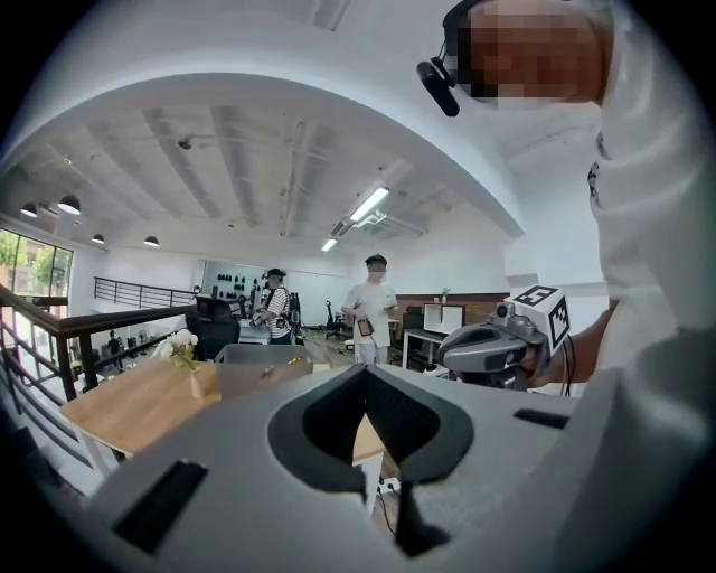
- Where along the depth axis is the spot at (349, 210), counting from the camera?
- 4.03 meters
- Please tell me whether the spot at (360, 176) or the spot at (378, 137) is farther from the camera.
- The spot at (360, 176)
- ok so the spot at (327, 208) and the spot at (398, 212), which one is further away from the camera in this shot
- The spot at (327, 208)
